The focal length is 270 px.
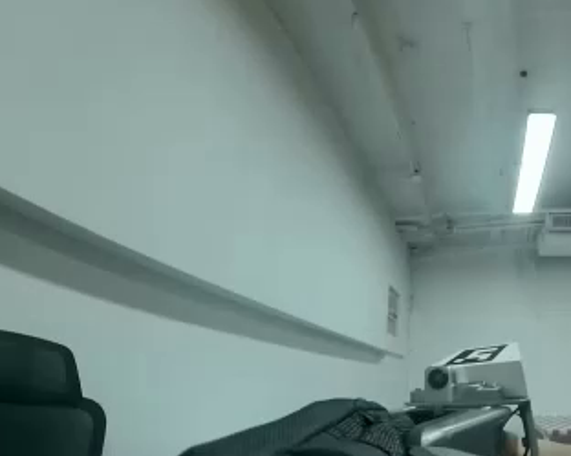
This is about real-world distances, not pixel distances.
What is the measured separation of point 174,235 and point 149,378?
540mm

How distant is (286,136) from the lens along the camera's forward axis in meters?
1.766

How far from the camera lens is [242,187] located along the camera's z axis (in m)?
1.402

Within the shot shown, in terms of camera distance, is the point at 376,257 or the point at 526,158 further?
the point at 376,257

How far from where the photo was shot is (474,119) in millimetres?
2080

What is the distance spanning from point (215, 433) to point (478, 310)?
3.398m

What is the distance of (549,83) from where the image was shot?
60.20 inches

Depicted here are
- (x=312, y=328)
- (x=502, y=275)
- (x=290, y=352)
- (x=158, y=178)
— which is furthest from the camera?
(x=502, y=275)

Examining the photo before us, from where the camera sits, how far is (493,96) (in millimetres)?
1850

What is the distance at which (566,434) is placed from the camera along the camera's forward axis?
0.999m

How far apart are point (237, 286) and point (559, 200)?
139.03 inches

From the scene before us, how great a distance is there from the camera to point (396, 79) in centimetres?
209.4

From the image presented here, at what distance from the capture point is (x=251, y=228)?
1400 mm

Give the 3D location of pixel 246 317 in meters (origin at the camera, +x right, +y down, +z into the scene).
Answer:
(-0.221, 0.455, 1.450)

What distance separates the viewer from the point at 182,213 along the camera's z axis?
3.654ft

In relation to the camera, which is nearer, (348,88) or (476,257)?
(348,88)

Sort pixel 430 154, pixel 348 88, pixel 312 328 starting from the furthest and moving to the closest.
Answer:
pixel 430 154
pixel 348 88
pixel 312 328

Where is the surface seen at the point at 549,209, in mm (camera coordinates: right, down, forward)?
(2607, -409, 2075)

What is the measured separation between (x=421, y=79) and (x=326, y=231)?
142.0 cm

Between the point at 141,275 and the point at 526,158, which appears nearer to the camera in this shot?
the point at 141,275

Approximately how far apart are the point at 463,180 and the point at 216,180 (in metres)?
2.546

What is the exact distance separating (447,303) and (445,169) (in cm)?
182.7

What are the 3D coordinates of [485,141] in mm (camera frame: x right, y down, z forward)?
(1735, -929, 2187)
